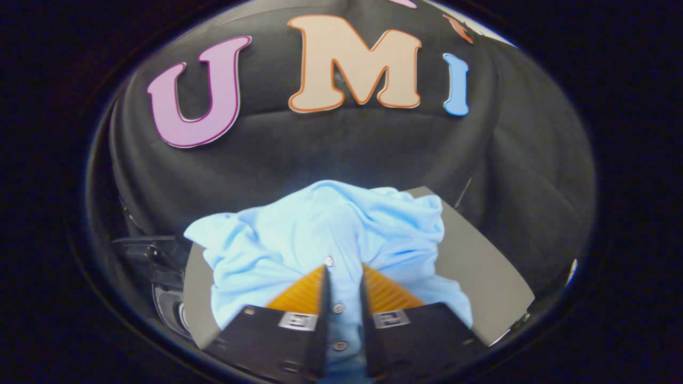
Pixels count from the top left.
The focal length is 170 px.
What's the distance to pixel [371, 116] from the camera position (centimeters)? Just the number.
38.7
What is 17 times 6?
17 times 6 is 102.
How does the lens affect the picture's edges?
The picture has a wide fisheye look, with black darkness surrounding an oval view.
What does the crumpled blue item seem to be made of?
It seems to be made of soft fabric.
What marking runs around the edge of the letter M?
A darker orange-brown outline
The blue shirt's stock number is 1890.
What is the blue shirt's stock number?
The blue shirt's stock number is 1890.
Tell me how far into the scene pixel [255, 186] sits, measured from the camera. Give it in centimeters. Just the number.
40.6
